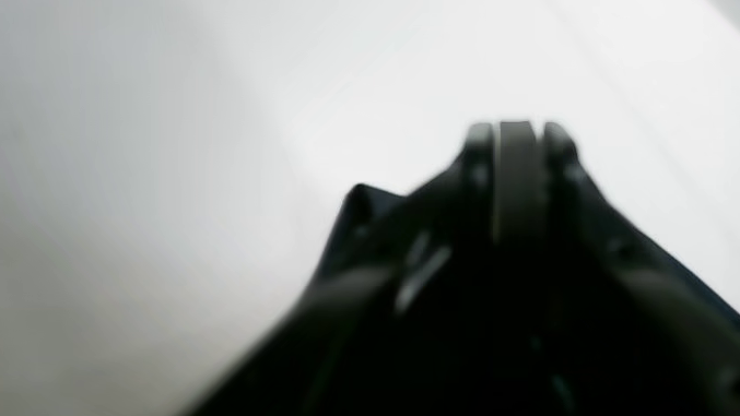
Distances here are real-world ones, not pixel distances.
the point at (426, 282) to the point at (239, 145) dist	18.8 centimeters
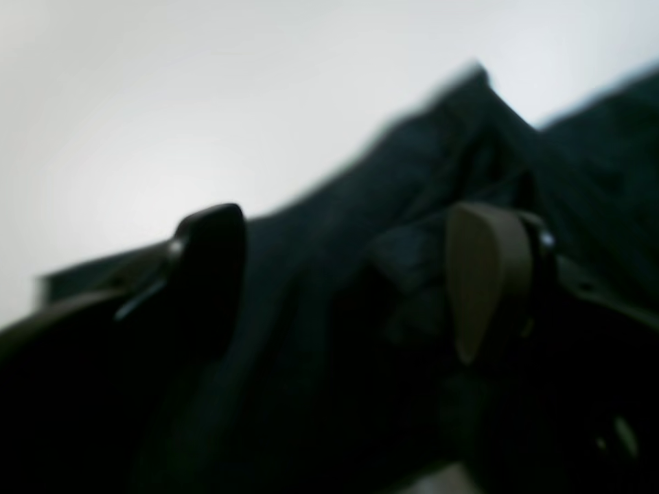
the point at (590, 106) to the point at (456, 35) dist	8.2 centimeters
